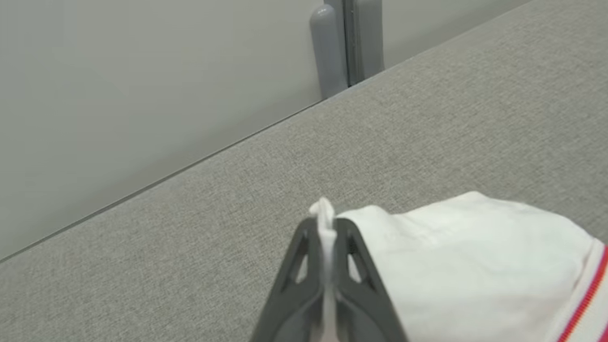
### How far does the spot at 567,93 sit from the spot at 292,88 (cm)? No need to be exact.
Roughly 41 cm in a straight line.

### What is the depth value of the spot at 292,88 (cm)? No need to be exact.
That's 60 cm.

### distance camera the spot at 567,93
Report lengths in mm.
I'd say 233 mm.

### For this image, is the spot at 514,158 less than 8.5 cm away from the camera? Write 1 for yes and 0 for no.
0

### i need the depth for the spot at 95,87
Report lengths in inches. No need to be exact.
The spot at 95,87 sits about 18 in away.

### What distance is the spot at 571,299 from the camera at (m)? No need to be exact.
Its depth is about 0.14 m.

